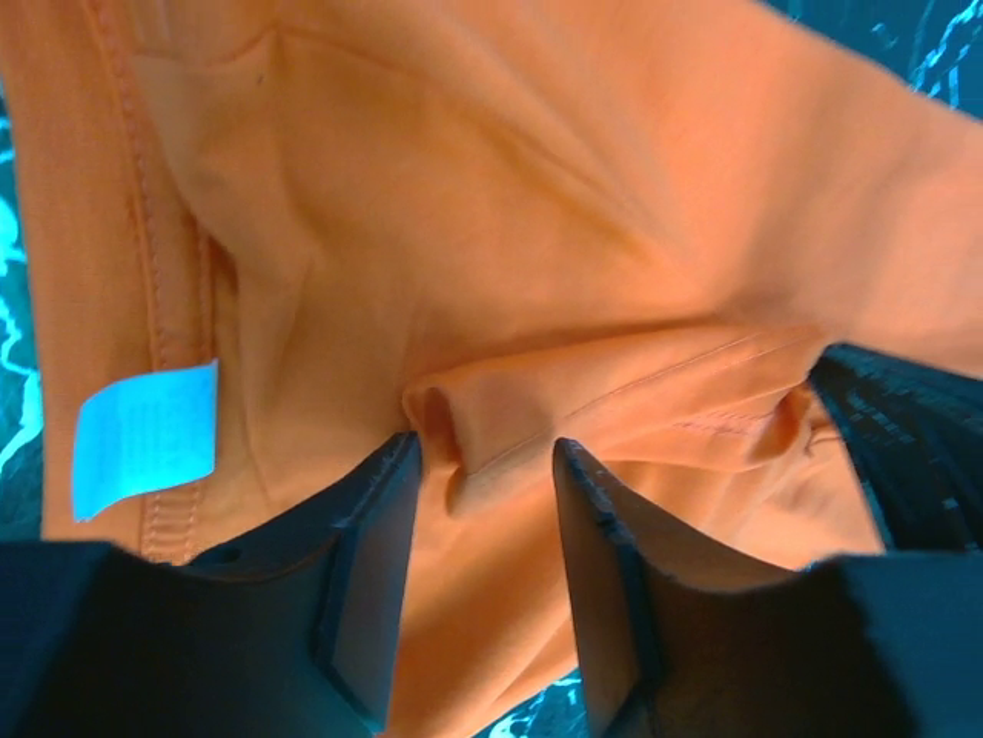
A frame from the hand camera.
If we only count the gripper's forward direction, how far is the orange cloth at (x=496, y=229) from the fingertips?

About 4 centimetres.

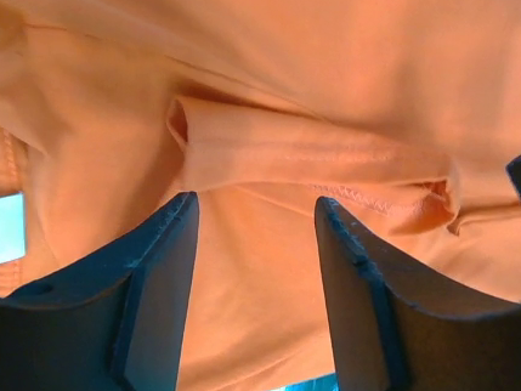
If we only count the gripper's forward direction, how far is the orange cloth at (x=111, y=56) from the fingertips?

About 5 centimetres.

